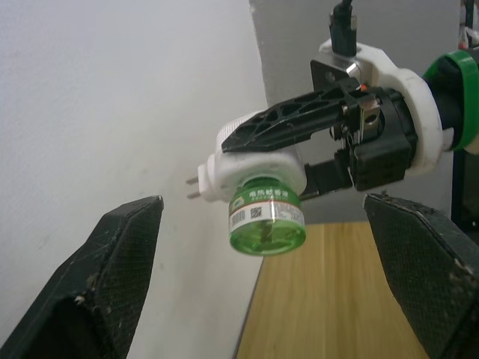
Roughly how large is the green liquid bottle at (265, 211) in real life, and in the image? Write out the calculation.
Actual size ≈ 3.7 cm
Edges: (263, 177), (269, 254)
Apparent size = √((269 − 263)² + (254 − 177)²) = 77 px
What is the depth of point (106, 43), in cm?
21.3
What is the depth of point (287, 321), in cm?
37.1
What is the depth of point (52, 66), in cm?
17.1
